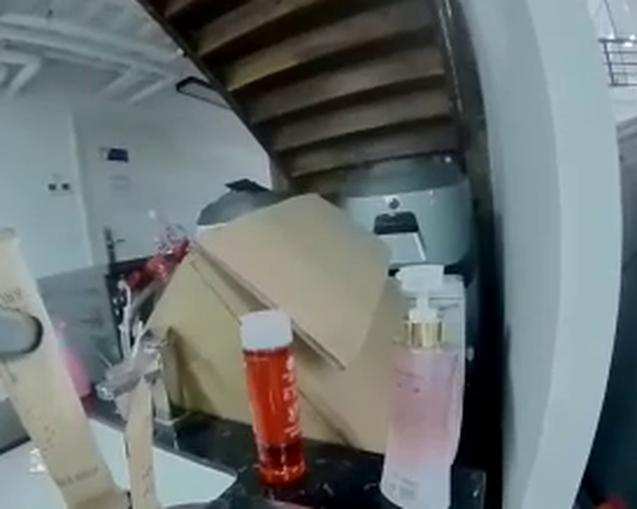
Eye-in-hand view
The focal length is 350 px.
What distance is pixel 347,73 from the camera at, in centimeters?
202.0 cm.
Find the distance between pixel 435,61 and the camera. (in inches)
72.5 in.
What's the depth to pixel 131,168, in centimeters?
286.5 cm.
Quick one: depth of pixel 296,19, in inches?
66.5 in.
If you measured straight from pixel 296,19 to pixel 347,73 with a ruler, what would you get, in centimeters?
44.6 cm.
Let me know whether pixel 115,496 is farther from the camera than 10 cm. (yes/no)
Yes.
